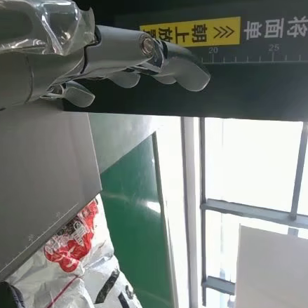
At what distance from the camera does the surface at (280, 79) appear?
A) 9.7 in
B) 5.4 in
A)
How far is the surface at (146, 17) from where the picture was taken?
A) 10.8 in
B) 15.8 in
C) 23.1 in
A)
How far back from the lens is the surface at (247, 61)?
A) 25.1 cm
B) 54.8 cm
A)
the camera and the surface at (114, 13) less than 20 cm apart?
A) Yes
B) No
B)
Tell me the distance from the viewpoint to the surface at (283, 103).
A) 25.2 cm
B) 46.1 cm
A)
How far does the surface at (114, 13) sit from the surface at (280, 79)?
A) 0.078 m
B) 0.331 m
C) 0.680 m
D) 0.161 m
D)
